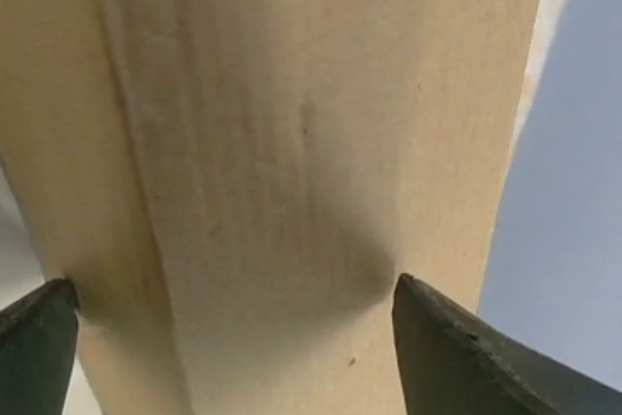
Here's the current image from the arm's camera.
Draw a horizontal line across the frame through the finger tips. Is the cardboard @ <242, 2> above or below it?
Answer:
above
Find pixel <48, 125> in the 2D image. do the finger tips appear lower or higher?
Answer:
lower
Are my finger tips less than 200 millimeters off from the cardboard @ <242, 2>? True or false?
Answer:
true
